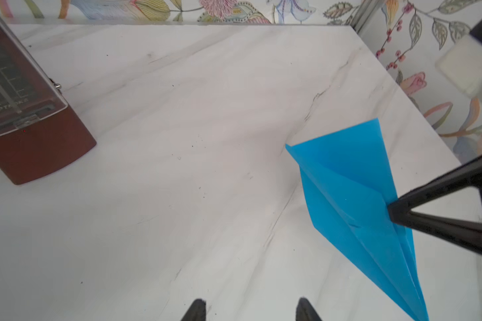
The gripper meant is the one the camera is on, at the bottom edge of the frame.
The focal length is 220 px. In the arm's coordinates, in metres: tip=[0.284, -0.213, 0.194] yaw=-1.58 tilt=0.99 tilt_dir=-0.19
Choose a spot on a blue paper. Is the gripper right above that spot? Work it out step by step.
Blue paper: at (344, 164)
Going straight down, the gripper lands at: (205, 314)
Offset right in the picture ≈ 0.104 m
Offset up in the picture ≈ 0.115 m
Picture right, in the arm's axes = (cos(yaw), sin(yaw)) = (cos(-1.58), sin(-1.58)) = (-0.009, -1.000)
Picture up, in the arm's axes = (-sin(yaw), cos(yaw)) = (1.000, -0.009)
Move = offset right × picture right + offset up × picture up = 0.104 × (-0.009, -1.000) + 0.115 × (1.000, -0.009) = (0.114, -0.105) m
Goal = tip + move = (0.284, -0.213) + (0.114, -0.105) = (0.398, -0.318) m
Distance to move = √(0.114² + (-0.105)²) = 0.155 m
Lined up (within 0.02 m)? 0.155 ≥ 0.02, so no
